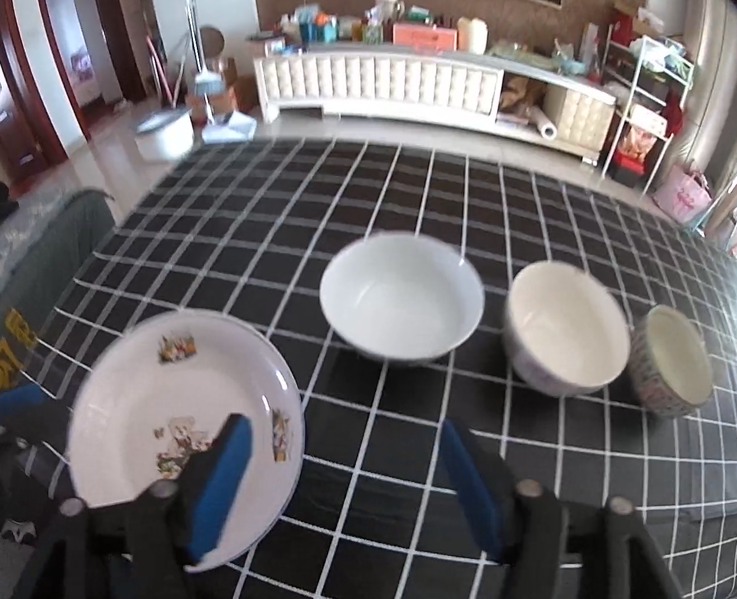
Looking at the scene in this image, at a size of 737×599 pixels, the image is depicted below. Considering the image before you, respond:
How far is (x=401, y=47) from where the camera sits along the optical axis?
45.83 inches

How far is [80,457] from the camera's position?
16.0 centimetres

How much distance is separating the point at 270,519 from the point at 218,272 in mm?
242

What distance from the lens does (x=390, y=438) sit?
0.223 m

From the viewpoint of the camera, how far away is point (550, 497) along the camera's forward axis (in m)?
0.065

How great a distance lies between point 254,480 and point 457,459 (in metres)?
0.152

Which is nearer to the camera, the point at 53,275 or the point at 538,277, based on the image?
the point at 538,277

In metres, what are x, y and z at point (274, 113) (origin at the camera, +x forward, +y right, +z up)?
(1.536, -0.465, 0.974)

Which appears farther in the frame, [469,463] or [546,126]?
[546,126]

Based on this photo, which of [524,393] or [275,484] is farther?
[524,393]

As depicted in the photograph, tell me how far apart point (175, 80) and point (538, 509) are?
2264 mm

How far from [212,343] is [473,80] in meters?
1.536

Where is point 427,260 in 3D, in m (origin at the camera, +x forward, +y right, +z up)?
(0.268, 0.047, 0.031)

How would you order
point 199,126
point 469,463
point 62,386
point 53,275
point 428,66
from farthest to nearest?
point 199,126, point 428,66, point 53,275, point 62,386, point 469,463

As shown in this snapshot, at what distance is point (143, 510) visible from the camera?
0.054m

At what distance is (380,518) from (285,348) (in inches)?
5.86

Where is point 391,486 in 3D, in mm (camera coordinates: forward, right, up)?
(202, 17, -122)

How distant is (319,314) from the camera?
288 mm

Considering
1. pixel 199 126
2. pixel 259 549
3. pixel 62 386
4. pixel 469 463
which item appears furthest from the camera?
pixel 199 126

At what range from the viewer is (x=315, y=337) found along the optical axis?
273mm

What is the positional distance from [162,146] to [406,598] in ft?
5.722

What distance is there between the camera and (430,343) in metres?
0.249

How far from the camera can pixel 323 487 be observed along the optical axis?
0.200 meters
